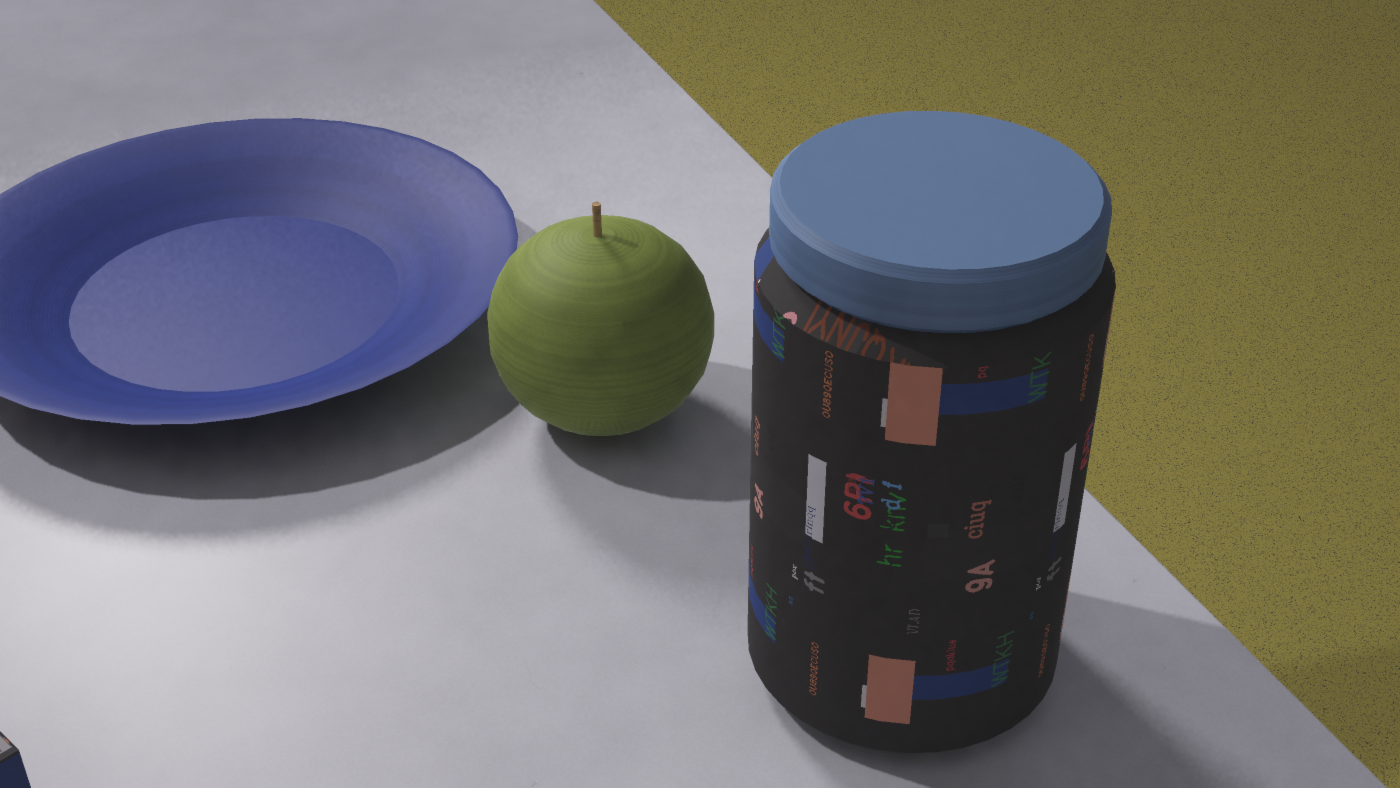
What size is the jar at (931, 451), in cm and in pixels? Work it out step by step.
Physical size ≈ 14.9 cm
Opposite edges: (926, 752), (937, 111)
Apparent size = √((937 − 926)² + (752 − 111)²) = 641 px
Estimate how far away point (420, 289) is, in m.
0.586
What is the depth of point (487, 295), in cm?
55.7
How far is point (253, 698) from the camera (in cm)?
44.8
